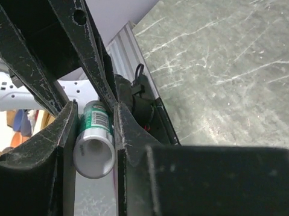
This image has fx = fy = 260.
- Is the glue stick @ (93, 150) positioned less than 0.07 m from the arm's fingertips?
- Yes.
